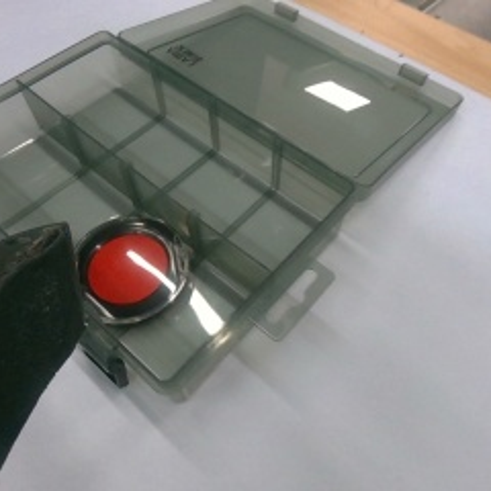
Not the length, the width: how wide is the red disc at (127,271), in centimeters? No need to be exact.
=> ~4 cm
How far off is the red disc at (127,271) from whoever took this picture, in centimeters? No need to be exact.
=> ~23 cm
